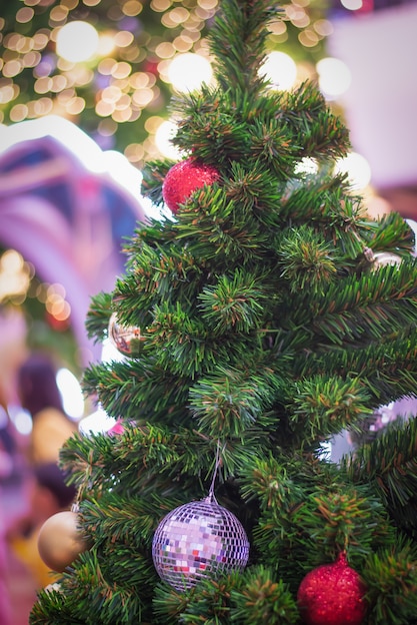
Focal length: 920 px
How far away does the red ornament ball at (186, 181) sit from the point where this was shot, in centimetres? Answer in a sentence.
The distance from the camera to the red ornament ball at (186, 181) is 85.4 centimeters.
Report the depth value at pixel (261, 177). (Unit: centimetres) Tell me briefly.
Along the camera's viewing axis, pixel (261, 177) is 83.5 centimeters out.
how far is the gold ornament ball at (61, 540) from the ornament hanging string at (215, 472) in real life
(Unit: centimetres) Answer in a sentence.
The estimated distance from the gold ornament ball at (61, 540) to the ornament hanging string at (215, 472) is 18.0 centimeters.
Range to the gold ornament ball at (61, 540), in centimetres? Answer in a sentence.
The gold ornament ball at (61, 540) sits 86.6 centimeters from the camera.
The ornament hanging string closer than 110 centimeters to the lens? Write 1 for yes and 0 for no.
1
